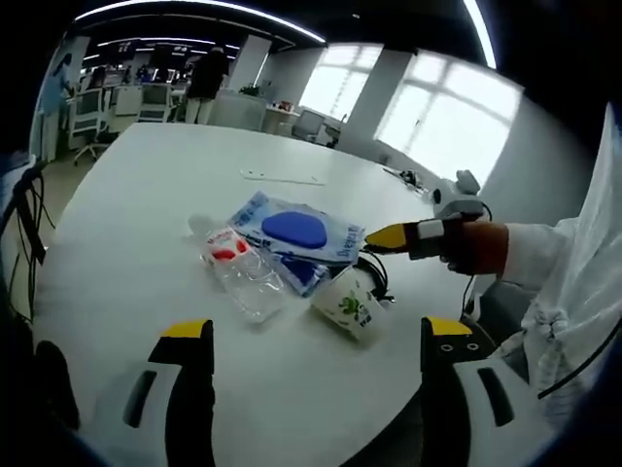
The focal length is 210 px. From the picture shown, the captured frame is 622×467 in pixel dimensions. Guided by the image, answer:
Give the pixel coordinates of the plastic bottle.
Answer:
[241, 272]

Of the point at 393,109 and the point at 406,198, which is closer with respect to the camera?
the point at 406,198

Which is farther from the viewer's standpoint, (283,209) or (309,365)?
(283,209)

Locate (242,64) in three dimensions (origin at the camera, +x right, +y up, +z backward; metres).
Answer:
(-1.970, 4.410, -3.813)

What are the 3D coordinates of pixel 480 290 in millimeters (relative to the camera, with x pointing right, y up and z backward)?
(1841, -661, -1691)

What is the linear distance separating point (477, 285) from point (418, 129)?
2081mm

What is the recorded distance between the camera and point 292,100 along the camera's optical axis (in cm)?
422.6

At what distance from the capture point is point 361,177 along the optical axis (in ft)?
3.222

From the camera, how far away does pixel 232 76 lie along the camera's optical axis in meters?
3.899

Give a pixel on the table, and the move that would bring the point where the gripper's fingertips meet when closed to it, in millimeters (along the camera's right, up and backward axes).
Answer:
[146, 195], offset (-332, 122, -170)

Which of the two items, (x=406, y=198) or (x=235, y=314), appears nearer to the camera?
(x=235, y=314)

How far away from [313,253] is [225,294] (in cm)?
13.2

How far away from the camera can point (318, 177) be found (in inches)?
28.15

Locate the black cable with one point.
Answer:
(377, 274)

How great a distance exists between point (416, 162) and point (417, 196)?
1361mm

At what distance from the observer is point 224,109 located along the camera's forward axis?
4.191 feet

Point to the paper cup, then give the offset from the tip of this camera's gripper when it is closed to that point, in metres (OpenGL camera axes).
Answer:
(350,305), offset (0.042, -0.037, -0.107)

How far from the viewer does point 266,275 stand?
0.228 meters

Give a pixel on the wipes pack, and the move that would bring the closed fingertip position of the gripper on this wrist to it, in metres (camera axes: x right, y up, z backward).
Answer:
(296, 232), offset (-0.029, 0.050, -0.198)

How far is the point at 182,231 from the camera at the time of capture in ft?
0.904

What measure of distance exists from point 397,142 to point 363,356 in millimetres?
2901

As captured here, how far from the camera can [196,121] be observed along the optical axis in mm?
2033
